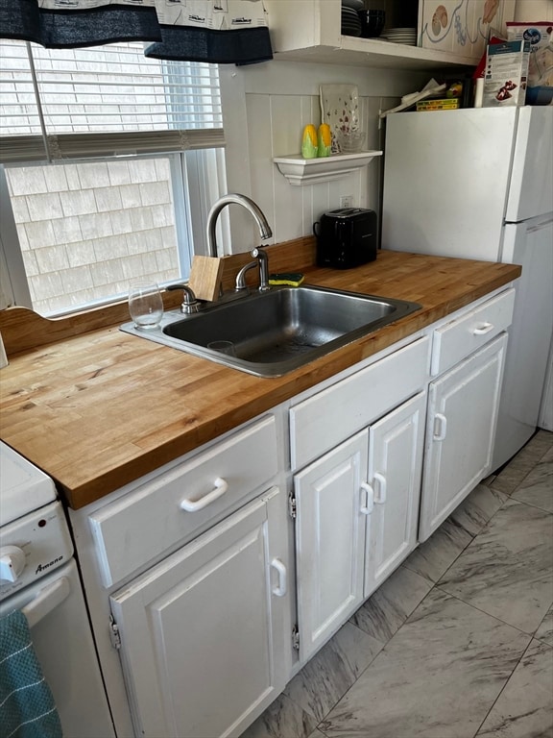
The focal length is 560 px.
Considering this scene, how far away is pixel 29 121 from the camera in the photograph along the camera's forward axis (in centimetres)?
128

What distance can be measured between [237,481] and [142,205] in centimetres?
93

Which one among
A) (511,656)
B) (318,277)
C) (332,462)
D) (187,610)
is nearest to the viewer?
(187,610)

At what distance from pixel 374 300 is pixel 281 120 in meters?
0.72

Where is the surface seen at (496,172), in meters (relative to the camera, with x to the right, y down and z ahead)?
(0.78, -0.69, 1.99)

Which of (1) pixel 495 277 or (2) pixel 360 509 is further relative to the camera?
(1) pixel 495 277

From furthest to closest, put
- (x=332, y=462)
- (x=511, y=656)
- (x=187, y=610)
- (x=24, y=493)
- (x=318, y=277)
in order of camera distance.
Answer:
(x=318, y=277), (x=511, y=656), (x=332, y=462), (x=187, y=610), (x=24, y=493)

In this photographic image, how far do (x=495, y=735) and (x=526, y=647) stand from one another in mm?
318

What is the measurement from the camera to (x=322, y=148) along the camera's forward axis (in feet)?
6.37

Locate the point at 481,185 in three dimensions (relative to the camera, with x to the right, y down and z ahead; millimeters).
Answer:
(743, -663, 2049)

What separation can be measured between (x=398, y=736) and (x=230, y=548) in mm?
749

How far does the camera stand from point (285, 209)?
6.51 ft

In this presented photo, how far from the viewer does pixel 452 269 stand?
1.99 meters

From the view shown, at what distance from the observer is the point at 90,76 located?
1388mm

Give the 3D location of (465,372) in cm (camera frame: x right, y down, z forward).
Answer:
(61, 1, 183)

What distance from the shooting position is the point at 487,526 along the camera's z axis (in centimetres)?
216

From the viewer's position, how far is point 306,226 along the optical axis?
2090 mm

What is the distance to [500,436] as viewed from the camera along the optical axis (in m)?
2.35

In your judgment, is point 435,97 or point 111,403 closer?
point 111,403

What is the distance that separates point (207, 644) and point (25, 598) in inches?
17.3

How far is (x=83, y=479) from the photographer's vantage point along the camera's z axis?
831 mm

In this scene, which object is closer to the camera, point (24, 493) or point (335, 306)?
point (24, 493)

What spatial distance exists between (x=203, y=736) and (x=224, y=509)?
518mm
